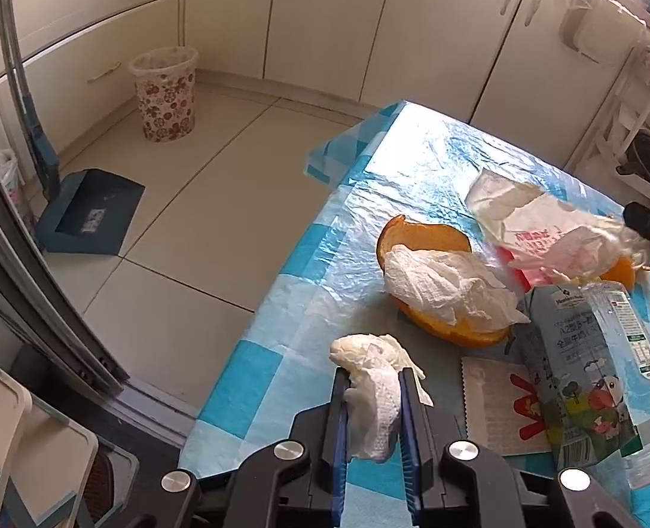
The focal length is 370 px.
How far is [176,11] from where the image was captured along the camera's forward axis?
102.8 centimetres

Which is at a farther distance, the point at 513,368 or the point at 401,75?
the point at 401,75

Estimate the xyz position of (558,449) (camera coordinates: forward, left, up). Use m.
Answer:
(0.179, -0.147, -0.119)

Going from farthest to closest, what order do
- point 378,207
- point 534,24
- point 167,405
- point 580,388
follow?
point 534,24 → point 167,405 → point 378,207 → point 580,388

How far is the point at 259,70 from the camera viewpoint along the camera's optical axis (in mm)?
1191

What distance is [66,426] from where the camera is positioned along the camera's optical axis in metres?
0.358

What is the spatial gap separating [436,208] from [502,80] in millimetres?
888

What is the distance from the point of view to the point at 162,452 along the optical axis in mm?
523

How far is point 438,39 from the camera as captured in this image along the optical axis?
2.985 feet

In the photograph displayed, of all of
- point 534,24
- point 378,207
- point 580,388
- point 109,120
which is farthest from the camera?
point 109,120

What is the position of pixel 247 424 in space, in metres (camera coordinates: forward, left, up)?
(0.180, 0.043, -0.084)

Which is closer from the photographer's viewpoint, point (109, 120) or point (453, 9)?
point (453, 9)

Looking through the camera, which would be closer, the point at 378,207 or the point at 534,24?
the point at 378,207

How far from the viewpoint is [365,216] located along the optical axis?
0.296 meters

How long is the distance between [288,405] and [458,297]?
0.368ft

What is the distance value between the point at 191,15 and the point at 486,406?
4.796ft

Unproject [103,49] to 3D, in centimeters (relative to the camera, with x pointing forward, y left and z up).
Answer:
(82.3, 68.7, 64.9)

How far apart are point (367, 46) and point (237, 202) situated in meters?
0.634

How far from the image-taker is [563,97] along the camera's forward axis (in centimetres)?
85.9

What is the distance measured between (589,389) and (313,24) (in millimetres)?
1206

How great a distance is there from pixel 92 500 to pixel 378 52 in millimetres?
1276

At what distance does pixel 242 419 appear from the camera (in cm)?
18.1

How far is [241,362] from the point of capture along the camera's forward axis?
0.203 m
